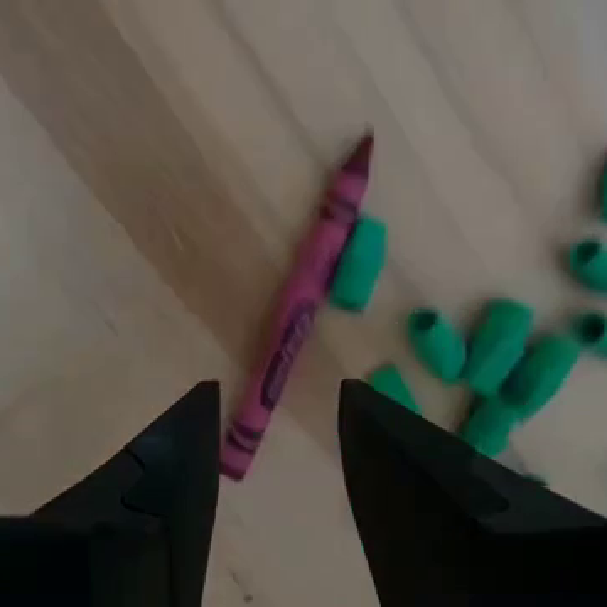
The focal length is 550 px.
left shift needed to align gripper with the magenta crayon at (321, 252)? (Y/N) N
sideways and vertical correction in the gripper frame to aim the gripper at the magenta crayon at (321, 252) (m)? Move 0.011 m right and 0.021 m up.
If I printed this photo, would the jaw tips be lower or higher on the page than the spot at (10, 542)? The jaw tips are higher in the photo.
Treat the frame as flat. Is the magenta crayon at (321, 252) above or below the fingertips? In the frame, the magenta crayon at (321, 252) is above the fingertips.
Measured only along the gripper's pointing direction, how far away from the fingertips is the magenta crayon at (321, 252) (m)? The magenta crayon at (321, 252): 0.034 m.
